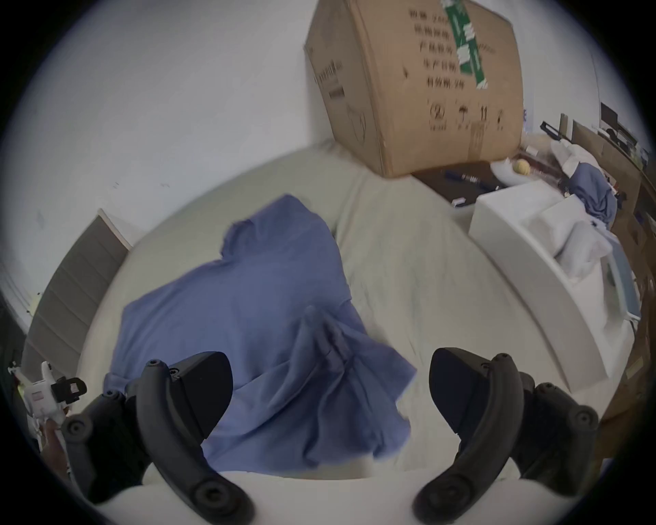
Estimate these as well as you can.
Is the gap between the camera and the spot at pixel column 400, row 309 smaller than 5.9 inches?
nope
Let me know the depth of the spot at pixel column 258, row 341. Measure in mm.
approximately 209 millimeters
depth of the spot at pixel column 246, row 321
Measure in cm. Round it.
approximately 23 centimeters
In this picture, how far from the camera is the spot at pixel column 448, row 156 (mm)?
approximately 368 millimeters
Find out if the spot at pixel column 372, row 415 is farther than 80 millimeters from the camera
yep
